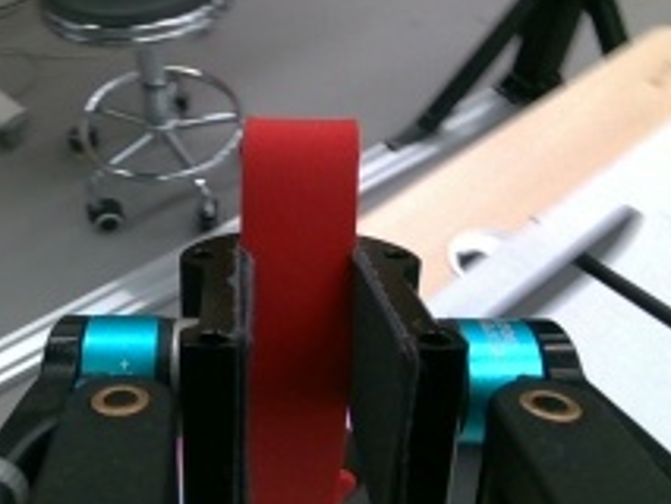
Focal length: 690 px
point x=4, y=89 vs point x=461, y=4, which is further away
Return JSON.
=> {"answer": "point x=461, y=4"}
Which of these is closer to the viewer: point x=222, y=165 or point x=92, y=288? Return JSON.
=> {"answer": "point x=92, y=288"}
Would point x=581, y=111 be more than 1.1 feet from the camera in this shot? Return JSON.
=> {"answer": true}
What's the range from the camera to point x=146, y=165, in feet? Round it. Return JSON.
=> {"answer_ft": 4}
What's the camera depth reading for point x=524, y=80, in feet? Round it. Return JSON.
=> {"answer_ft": 5}
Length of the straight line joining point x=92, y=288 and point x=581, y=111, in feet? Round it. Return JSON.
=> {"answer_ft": 3}
